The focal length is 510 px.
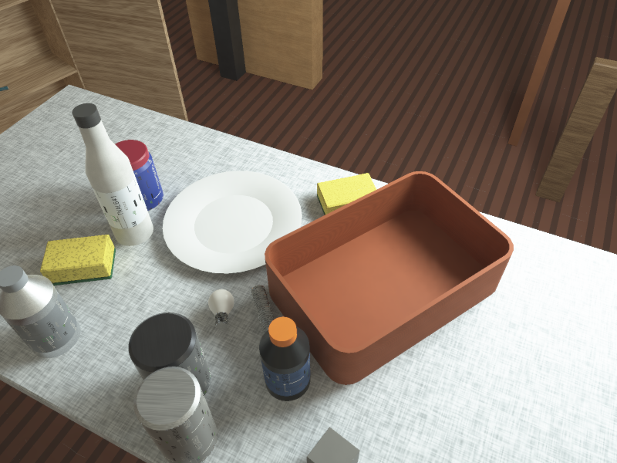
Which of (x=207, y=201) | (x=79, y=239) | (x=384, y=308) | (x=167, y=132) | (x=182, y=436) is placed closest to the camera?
(x=182, y=436)

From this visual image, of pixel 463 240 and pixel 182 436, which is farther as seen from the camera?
pixel 463 240

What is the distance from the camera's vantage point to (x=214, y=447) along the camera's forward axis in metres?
0.591

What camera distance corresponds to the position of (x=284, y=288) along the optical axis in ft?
2.130

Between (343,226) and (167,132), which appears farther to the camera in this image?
(167,132)

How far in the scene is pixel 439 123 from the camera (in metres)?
2.252

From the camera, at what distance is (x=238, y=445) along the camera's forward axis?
1.959 feet

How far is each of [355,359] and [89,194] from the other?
1.810ft

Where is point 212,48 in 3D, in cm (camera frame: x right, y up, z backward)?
(-47.2, 90.1, -252.9)

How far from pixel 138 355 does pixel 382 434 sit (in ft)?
0.962

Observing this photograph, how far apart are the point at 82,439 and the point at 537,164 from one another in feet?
6.134

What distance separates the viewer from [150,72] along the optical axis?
1572 millimetres

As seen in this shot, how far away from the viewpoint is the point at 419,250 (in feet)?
2.558

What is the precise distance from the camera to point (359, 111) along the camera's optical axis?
2320 millimetres

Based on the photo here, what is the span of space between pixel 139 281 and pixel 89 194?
221 millimetres

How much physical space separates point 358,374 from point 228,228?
0.319 meters

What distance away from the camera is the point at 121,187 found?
71.3cm

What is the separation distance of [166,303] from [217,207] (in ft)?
0.622

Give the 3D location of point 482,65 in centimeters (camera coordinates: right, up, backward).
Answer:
(86.3, 82.1, -255.1)

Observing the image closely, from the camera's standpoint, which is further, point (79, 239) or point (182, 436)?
point (79, 239)

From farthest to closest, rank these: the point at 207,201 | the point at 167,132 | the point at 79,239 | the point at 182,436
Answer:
the point at 167,132, the point at 207,201, the point at 79,239, the point at 182,436

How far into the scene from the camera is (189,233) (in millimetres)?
804

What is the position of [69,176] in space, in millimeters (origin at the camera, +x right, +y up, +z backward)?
(-421, 97, -906)
